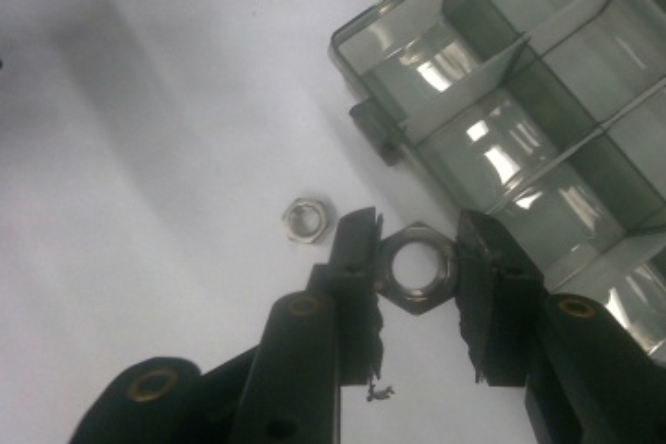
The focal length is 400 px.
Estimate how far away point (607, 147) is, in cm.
15.8
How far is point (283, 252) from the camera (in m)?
0.198
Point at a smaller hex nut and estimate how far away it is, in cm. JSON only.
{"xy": [306, 221], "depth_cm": 19.9}
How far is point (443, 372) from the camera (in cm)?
18.6
